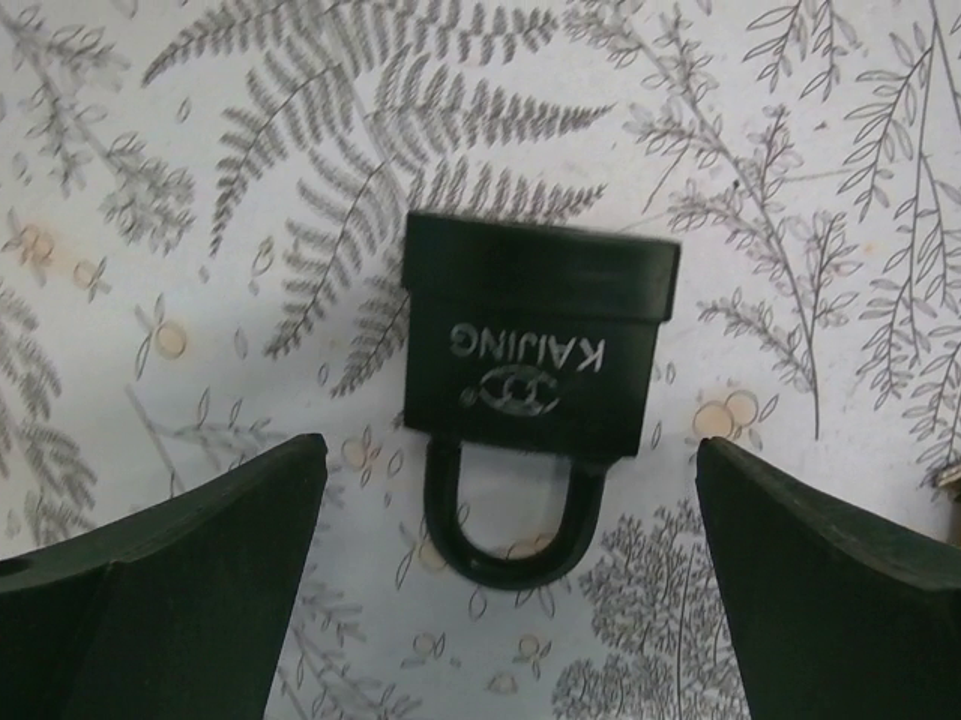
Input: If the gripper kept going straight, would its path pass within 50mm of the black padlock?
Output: Yes
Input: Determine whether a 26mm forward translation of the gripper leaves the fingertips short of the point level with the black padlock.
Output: No
